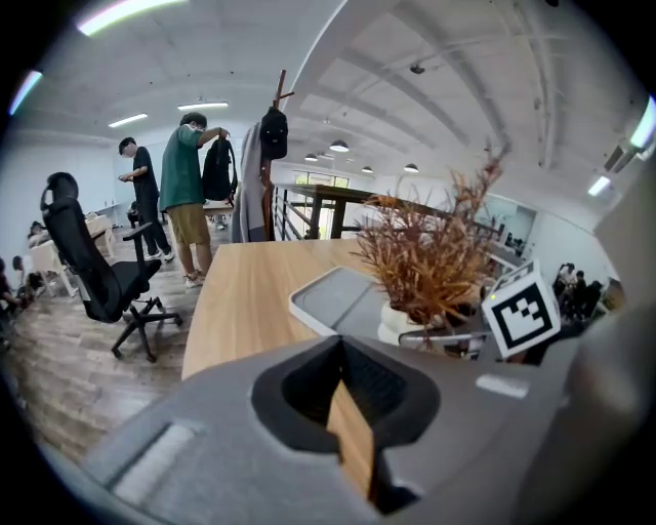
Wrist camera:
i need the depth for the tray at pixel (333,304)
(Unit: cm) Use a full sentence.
The tray at pixel (333,304) appears at a camera distance of 33.4 centimetres.
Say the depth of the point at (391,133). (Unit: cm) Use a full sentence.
Looking through the camera, the point at (391,133) is about 432.8 centimetres away.
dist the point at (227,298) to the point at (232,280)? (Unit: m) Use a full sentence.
distance from the point at (227,298) to the point at (232,280) is roughly 0.078 metres
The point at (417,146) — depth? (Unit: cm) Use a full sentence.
The camera is separated from the point at (417,146) by 486.8 centimetres.
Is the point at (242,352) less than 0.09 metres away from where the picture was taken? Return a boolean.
False
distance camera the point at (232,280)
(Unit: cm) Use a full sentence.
The point at (232,280) lies at roughly 37.3 centimetres from the camera.
